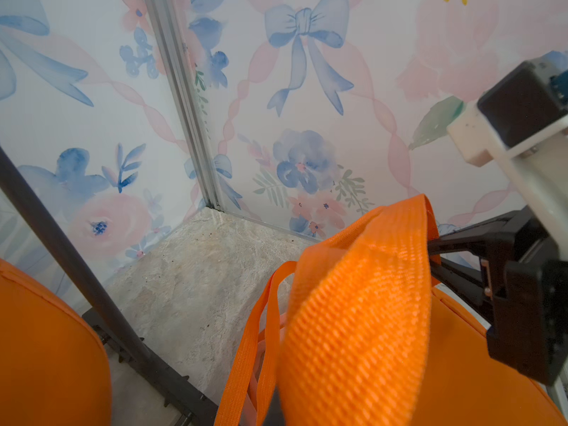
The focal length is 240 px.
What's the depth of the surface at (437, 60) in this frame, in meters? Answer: roughly 0.311 meters
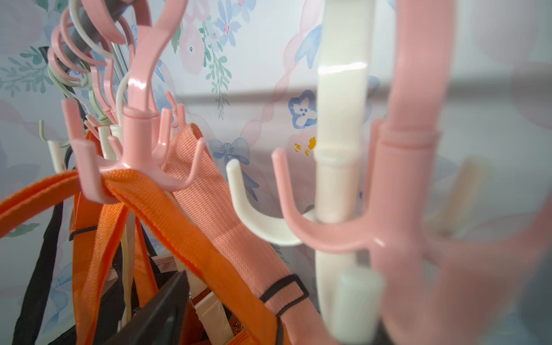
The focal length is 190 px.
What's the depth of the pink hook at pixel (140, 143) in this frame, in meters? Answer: roughly 0.093 meters
